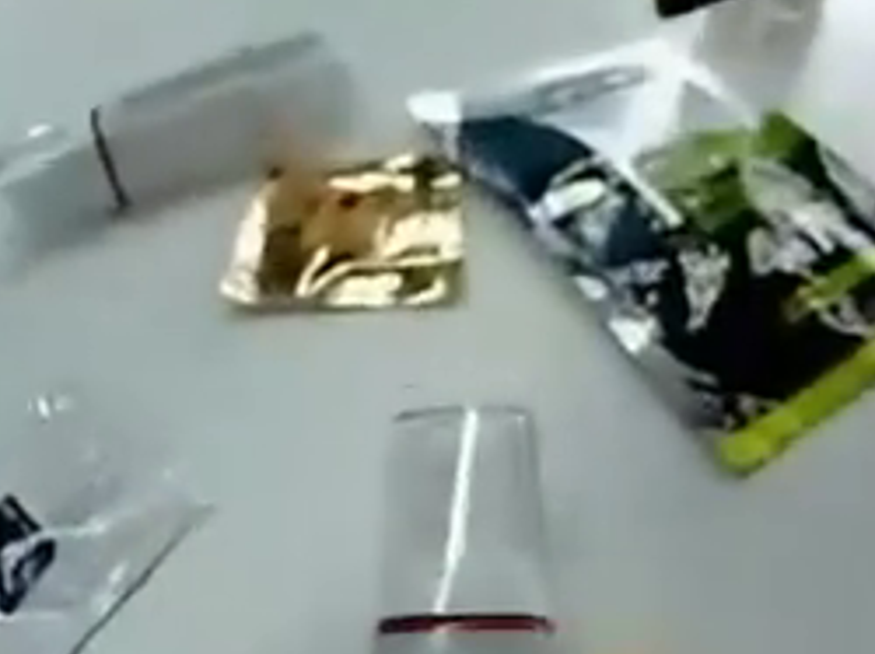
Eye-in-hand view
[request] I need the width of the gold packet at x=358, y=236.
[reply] I'd estimate 63 millimetres.
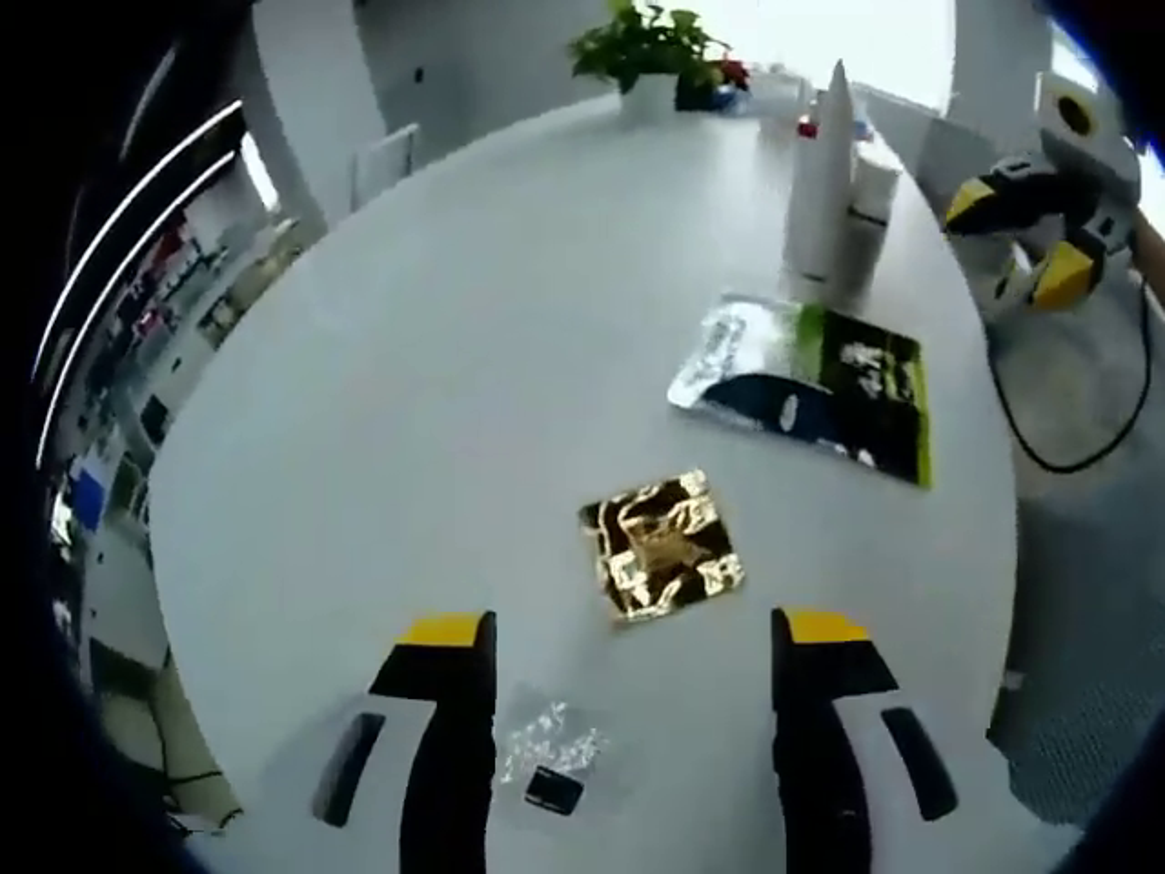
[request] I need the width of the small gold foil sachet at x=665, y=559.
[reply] I'd estimate 61 millimetres.
